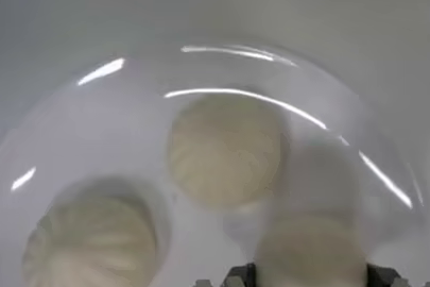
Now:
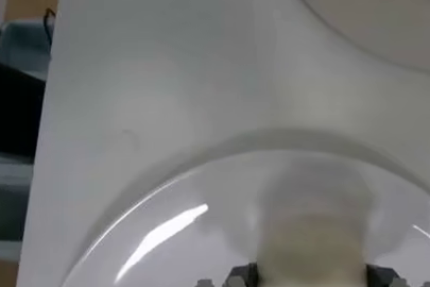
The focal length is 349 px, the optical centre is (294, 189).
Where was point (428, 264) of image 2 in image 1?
[337, 143]
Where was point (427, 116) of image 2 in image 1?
[339, 20]
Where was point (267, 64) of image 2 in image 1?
out of view
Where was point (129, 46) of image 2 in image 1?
out of view
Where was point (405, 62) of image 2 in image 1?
out of view
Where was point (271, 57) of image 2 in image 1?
out of view
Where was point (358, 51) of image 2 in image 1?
out of view
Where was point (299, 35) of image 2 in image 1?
out of view
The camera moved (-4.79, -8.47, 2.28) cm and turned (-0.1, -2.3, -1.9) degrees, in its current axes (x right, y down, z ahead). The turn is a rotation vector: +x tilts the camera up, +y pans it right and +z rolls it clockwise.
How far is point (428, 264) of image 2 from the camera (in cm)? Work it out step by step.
In image 1: (337, 143)
Lens distortion: small
Corrected for the turn = (337, 143) rotated by (0.1, 2.3, 1.9) degrees = (353, 144)
Parallax in y = 144 - 264 = -120 px
Pixels from centre = 144 - 189 = -45 px
Depth = (focal length · move down - pixels from centre · move ahead) / parallax = (349 · (-8.47) - (-45) · 2.28) / (-120) = (-2956.03 - (-102.6)) / (-120) = -2853.43 / (-120) = 23.8 cm
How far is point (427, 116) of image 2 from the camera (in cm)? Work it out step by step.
In image 1: (339, 20)
Lens distortion: small
Corrected for the turn = (339, 20) rotated by (0.1, 2.3, 1.9) degrees = (359, 20)
Parallax in y = 20 - 116 = -96 px
Pixels from centre = 20 - 189 = -169 px
Depth = (focal length · move down - pixels from centre · move ahead) / parallax = (349 · (-8.47) - (-169) · 2.28) / (-96) = (-2956.03 - (-385.32)) / (-96) = -2570.71 / (-96) = 26.8 cm
